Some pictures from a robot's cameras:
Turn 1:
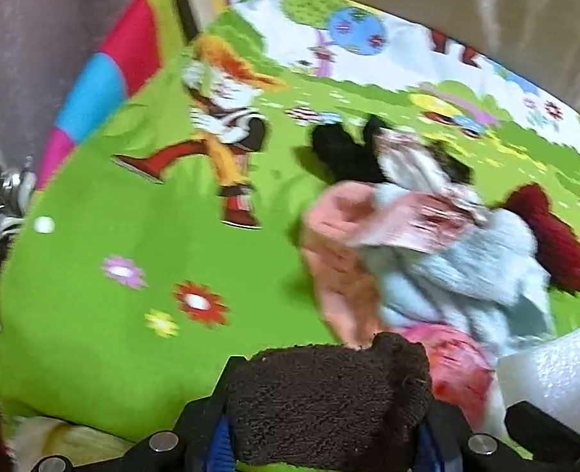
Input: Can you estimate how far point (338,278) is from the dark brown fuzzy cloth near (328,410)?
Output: about 16.9 cm
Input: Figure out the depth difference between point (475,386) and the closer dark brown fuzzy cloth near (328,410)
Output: about 11.2 cm
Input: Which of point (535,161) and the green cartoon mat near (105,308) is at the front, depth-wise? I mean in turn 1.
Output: the green cartoon mat near (105,308)
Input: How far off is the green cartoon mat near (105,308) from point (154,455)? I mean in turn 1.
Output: about 14.1 cm
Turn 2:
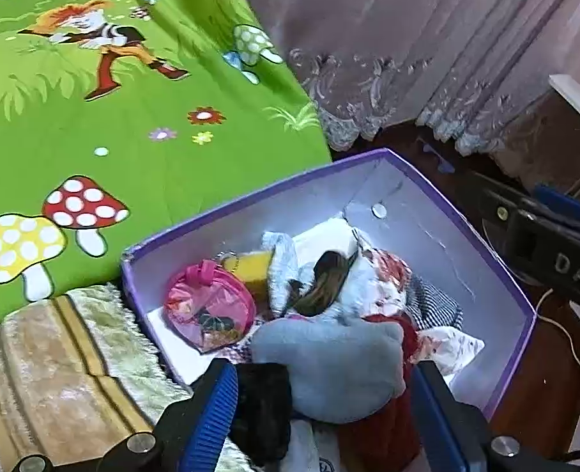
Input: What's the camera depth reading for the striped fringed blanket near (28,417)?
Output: about 11.3 cm
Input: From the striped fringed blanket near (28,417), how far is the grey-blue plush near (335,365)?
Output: about 19.4 cm
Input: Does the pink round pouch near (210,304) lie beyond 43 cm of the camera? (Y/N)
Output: N
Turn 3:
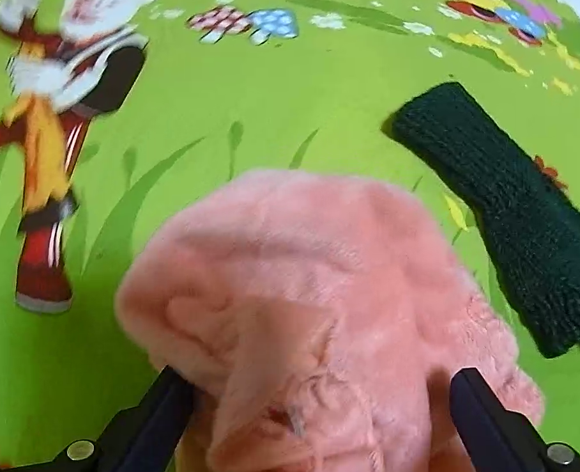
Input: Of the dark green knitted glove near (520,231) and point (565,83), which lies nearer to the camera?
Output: the dark green knitted glove near (520,231)
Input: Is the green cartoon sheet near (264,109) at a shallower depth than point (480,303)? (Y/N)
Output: N
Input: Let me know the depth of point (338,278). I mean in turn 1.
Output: about 25.6 cm
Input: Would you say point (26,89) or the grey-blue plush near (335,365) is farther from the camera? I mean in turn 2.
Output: point (26,89)
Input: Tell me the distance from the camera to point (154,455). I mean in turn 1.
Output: about 7.0 cm
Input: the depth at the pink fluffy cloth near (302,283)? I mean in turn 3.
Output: about 10.0 cm
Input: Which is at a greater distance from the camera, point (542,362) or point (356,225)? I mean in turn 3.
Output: point (542,362)
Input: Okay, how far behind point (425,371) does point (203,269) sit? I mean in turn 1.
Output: about 15.8 cm
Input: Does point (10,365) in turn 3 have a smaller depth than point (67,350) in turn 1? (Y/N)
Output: Y
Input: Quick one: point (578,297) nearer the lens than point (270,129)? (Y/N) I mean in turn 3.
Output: Y
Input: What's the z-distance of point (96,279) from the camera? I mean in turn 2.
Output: about 22.8 cm
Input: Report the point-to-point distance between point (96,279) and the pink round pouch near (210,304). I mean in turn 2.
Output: about 10.2 cm
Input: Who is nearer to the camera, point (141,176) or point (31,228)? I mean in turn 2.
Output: point (31,228)
